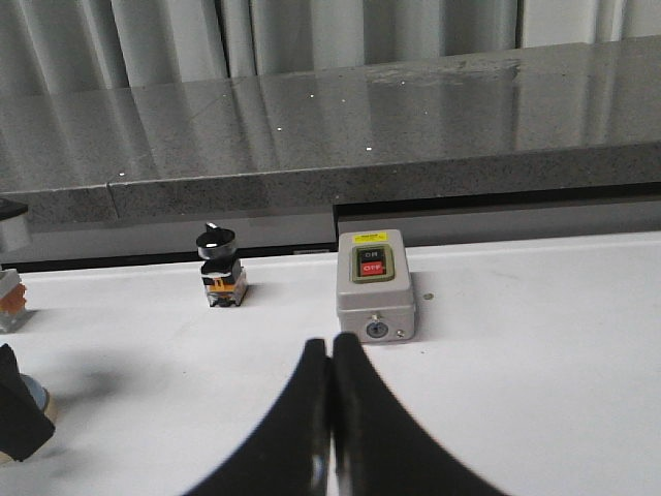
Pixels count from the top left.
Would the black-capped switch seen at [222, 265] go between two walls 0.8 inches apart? no
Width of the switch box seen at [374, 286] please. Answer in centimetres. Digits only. 5.8
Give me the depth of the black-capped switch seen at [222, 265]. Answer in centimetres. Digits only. 44.6
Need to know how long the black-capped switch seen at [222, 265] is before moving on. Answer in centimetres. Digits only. 7.6
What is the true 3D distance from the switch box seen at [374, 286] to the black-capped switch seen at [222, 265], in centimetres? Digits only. 14.5
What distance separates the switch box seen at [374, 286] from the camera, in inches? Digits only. 14.9
